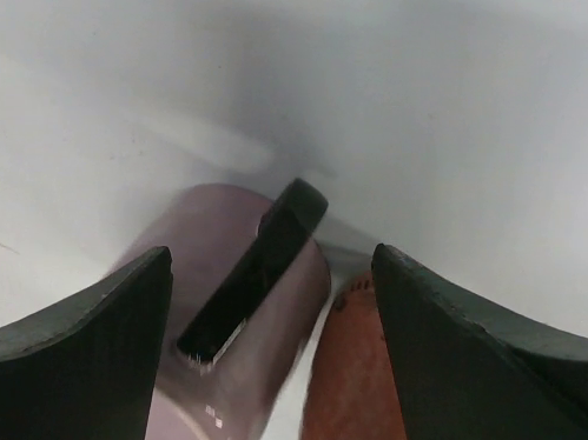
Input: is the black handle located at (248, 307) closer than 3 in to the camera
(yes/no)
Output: No.
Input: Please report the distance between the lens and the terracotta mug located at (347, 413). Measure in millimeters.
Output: 152 mm.
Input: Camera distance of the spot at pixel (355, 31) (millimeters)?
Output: 140 mm, roughly.
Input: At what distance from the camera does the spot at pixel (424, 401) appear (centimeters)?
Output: Its depth is about 10.3 cm.
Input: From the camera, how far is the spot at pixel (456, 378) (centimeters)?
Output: It's 8.4 cm away.
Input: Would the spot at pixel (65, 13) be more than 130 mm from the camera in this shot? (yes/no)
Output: Yes.
